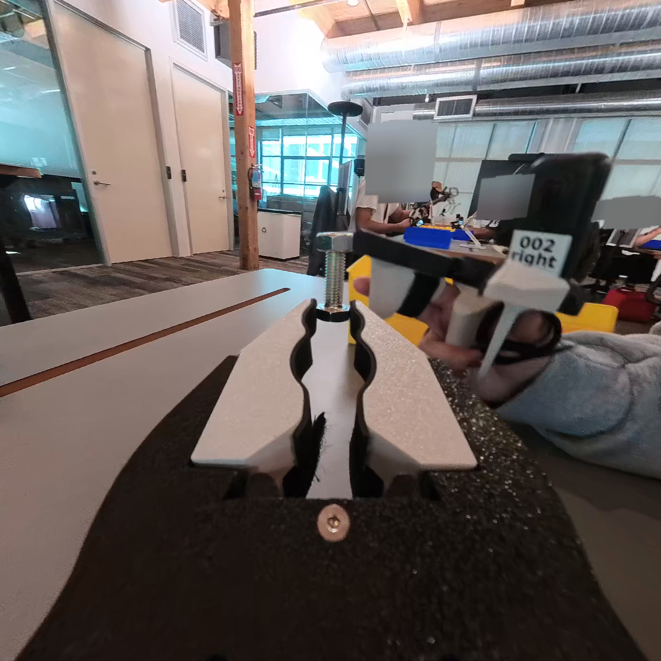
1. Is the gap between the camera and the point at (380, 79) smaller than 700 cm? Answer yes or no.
Yes.
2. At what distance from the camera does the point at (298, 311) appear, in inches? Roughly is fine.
5 in.
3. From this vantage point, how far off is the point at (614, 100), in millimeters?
4211 mm.
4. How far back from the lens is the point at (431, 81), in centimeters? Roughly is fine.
418 cm.
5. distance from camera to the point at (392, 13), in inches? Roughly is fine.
150 in.
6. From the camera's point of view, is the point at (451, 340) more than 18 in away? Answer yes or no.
No.
